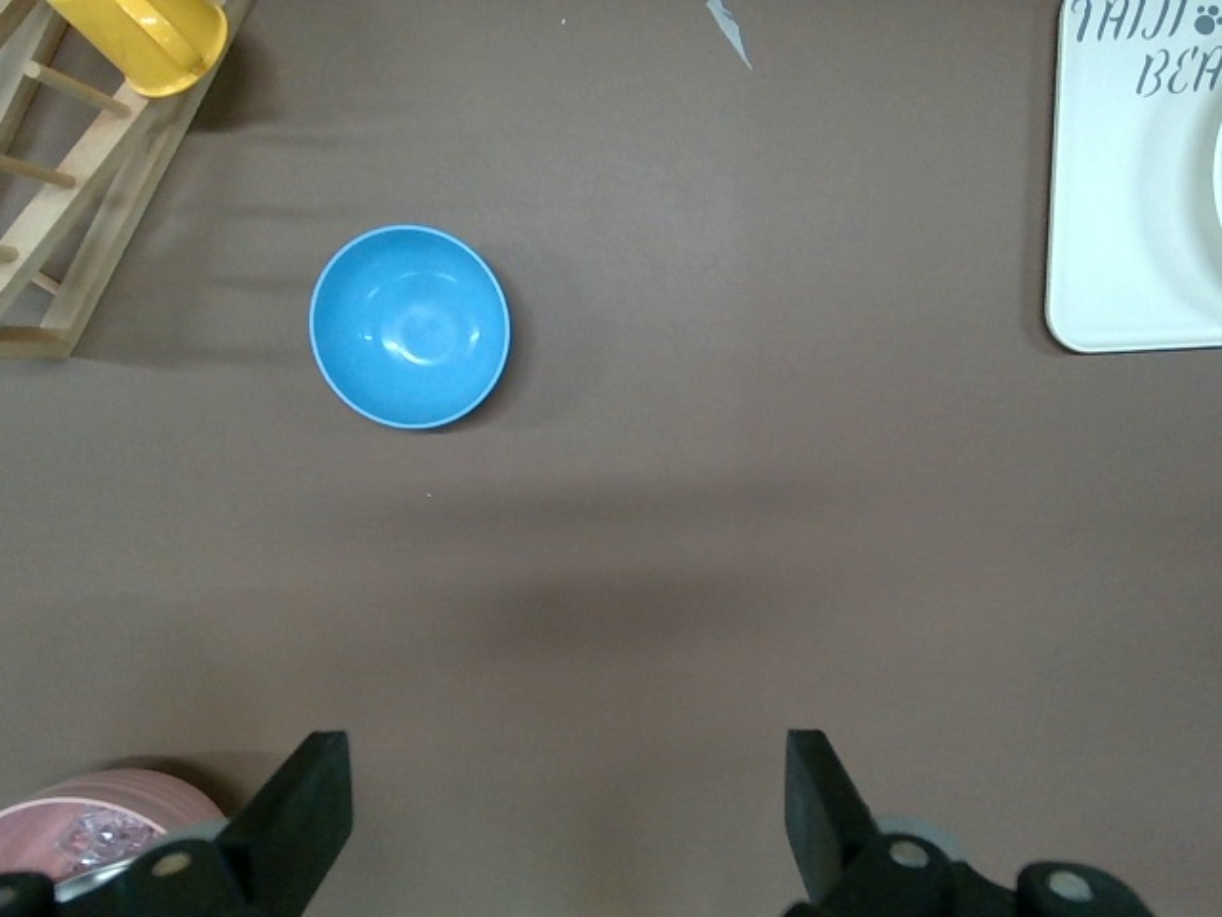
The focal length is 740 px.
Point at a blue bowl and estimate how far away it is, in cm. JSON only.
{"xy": [409, 314], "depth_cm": 52.6}
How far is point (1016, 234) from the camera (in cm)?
53.8
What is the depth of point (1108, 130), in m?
0.53
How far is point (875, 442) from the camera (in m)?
0.56
